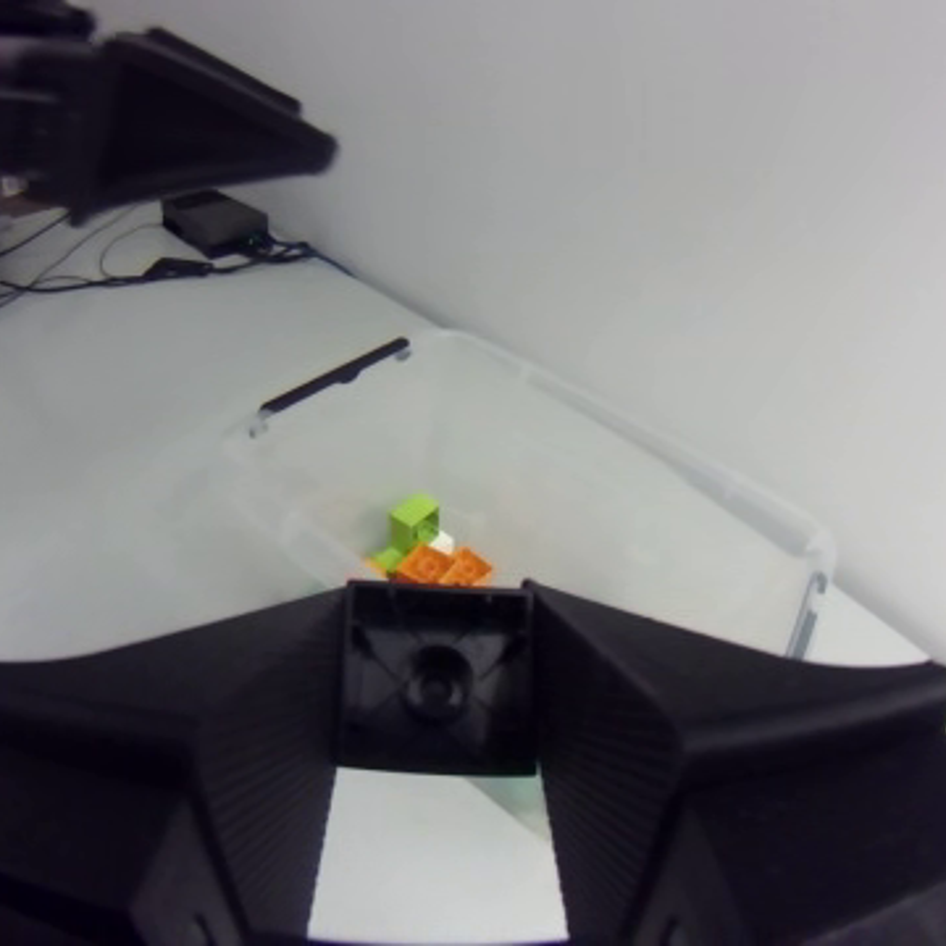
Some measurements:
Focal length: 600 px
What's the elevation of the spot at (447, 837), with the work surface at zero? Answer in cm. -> roughly 0.0 cm
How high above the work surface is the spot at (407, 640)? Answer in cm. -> roughly 27.7 cm
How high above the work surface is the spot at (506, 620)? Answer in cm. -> roughly 28.1 cm
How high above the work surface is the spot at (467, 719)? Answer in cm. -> roughly 27.1 cm
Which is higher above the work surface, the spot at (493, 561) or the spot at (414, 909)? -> the spot at (493, 561)
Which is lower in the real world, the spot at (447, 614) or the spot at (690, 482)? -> the spot at (690, 482)
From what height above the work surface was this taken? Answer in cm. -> roughly 36.2 cm
